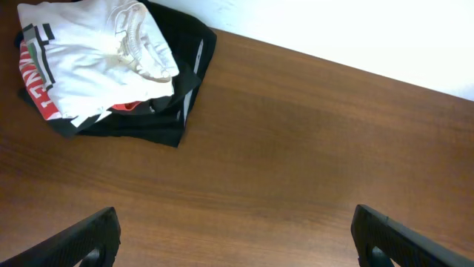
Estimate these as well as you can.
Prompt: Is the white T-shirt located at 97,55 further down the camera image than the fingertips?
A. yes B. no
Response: B

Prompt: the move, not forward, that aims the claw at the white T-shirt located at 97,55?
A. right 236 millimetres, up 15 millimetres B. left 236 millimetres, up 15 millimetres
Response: B

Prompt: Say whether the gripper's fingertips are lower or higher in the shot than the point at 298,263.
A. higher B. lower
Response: A

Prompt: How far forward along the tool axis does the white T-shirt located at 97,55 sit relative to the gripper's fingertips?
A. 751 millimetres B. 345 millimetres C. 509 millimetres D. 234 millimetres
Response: B

